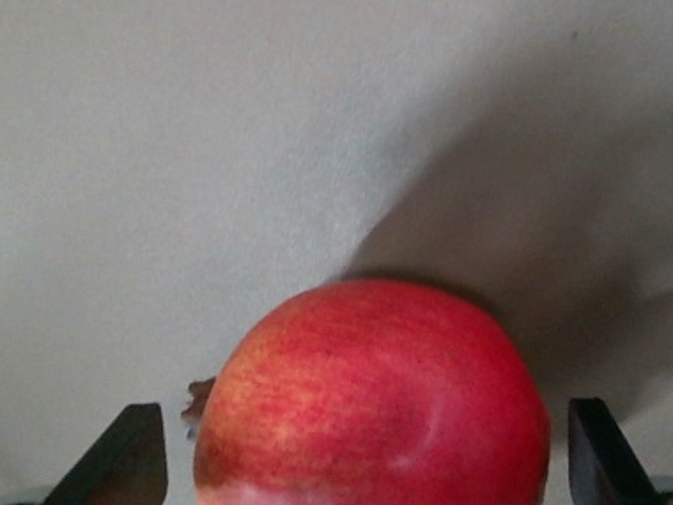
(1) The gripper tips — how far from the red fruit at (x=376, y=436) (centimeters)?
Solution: 3.7 centimeters from the fingertips.
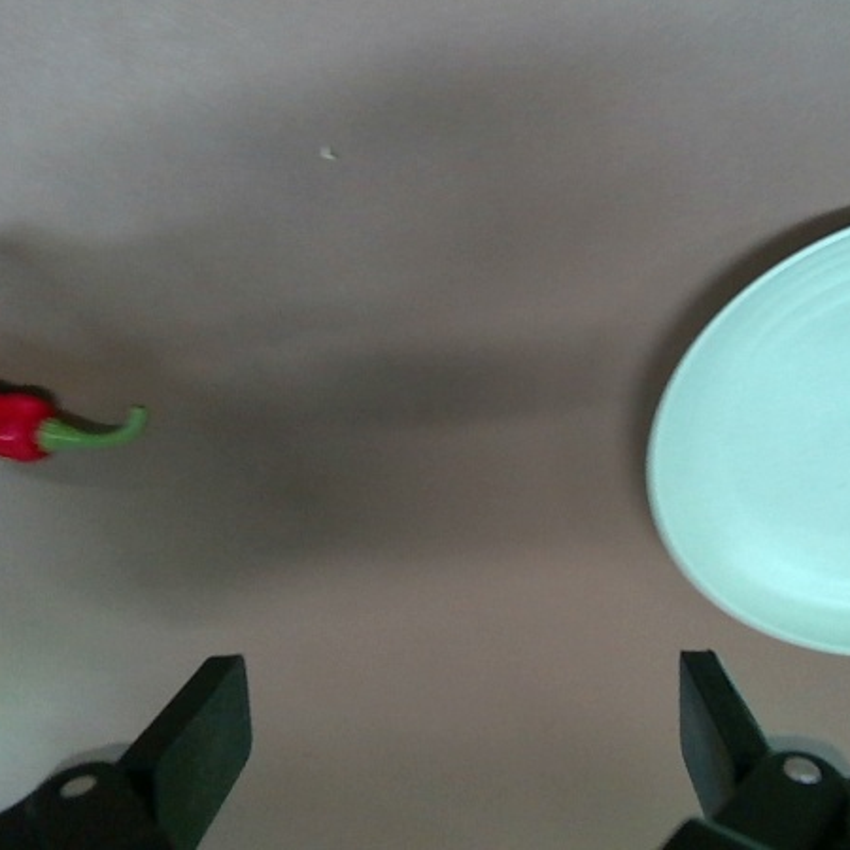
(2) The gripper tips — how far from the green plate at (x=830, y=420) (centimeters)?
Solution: 21.7 centimeters from the fingertips.
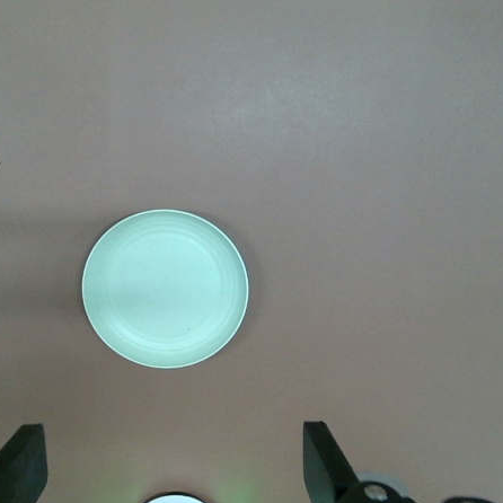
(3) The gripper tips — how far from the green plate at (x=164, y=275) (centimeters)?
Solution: 44.3 centimeters from the fingertips.
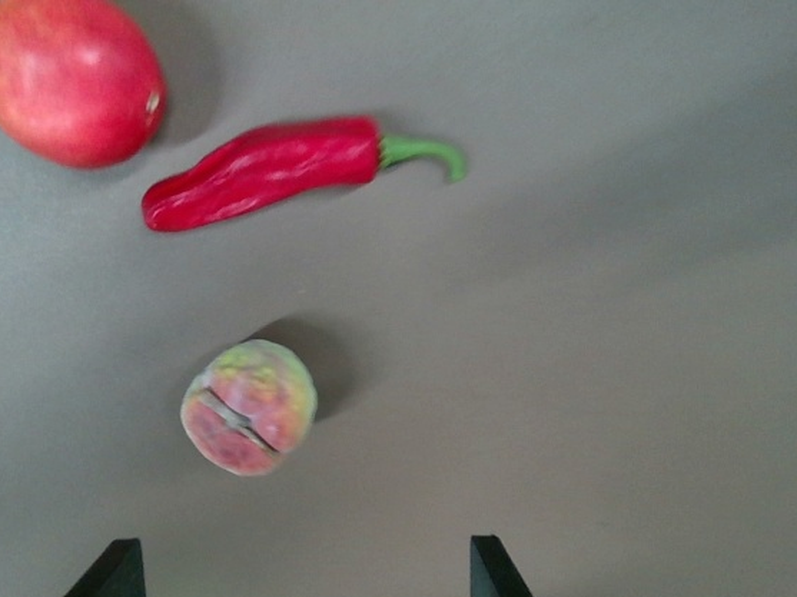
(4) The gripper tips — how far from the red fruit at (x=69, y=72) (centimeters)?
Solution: 20.8 centimeters from the fingertips.
